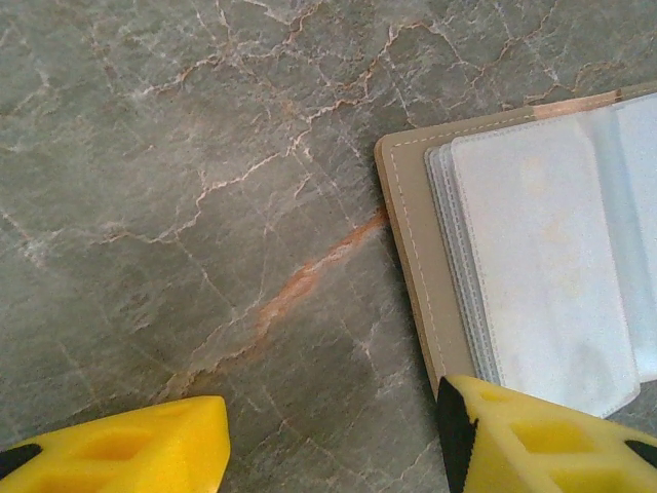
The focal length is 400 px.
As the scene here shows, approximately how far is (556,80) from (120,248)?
0.145m

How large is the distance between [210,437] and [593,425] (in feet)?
0.235

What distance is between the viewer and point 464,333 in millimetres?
113

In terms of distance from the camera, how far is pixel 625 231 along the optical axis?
0.429 feet

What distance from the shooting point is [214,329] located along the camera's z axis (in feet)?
0.310

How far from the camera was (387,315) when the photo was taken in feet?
0.365

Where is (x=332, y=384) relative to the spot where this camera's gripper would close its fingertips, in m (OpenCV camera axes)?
(0.001, 0.001, 0.011)

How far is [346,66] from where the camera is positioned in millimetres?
108

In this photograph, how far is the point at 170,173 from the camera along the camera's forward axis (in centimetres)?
9.2

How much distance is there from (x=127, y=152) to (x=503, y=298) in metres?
0.102

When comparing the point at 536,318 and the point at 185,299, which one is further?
the point at 536,318

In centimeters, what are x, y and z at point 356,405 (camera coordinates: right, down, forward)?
(0.9, 4.2, 10.7)

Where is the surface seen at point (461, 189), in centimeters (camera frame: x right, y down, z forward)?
(3.6, -1.5, 10.6)

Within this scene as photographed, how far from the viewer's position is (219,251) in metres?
0.095

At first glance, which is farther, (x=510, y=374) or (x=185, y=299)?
(x=510, y=374)

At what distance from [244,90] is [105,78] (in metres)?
0.030

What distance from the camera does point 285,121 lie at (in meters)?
0.102

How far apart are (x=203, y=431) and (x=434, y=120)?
0.331ft

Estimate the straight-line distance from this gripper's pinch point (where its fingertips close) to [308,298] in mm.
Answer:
24

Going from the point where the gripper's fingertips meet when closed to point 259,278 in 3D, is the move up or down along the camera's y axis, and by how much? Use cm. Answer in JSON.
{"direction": "up", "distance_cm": 2.7}

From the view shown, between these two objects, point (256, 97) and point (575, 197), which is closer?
point (256, 97)

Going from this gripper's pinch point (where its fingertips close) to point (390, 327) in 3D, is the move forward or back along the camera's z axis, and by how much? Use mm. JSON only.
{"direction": "forward", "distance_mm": 18}

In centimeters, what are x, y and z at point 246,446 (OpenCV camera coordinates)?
(-1.8, 4.8, 9.7)

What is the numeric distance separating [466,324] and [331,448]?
4.9 centimetres

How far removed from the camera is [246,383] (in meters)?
0.097
